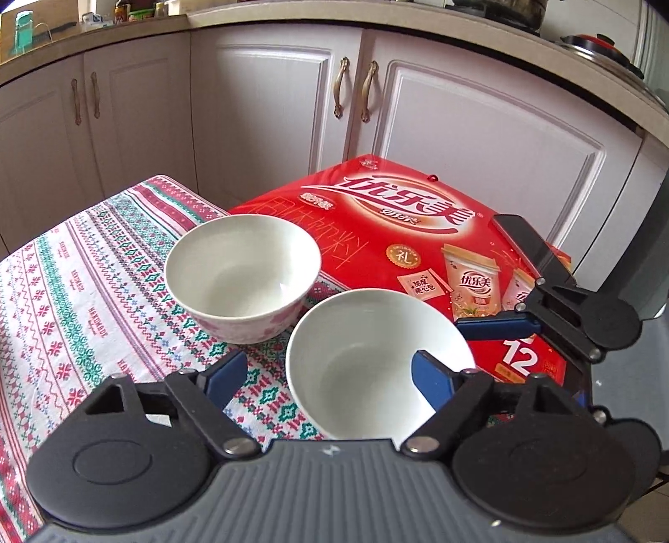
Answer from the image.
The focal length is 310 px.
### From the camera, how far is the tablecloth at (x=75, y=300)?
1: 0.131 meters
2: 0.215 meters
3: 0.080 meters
2

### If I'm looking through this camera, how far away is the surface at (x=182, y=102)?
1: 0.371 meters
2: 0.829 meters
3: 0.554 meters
2

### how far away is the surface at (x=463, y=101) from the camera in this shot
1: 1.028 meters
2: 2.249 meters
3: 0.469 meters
3

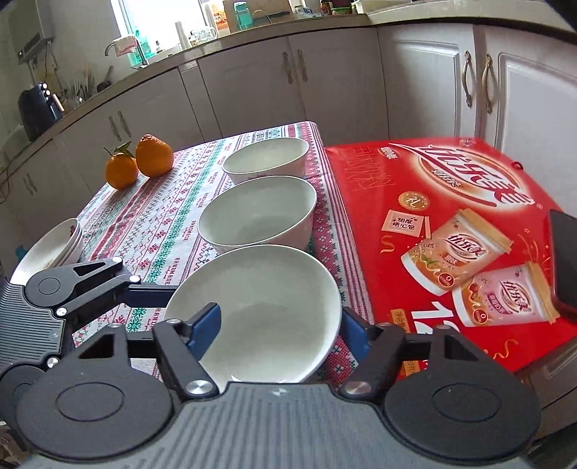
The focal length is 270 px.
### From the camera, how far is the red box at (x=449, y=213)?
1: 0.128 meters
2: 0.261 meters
2

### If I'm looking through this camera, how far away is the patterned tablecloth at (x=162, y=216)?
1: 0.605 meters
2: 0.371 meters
2

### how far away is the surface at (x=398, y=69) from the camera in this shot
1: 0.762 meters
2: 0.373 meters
1

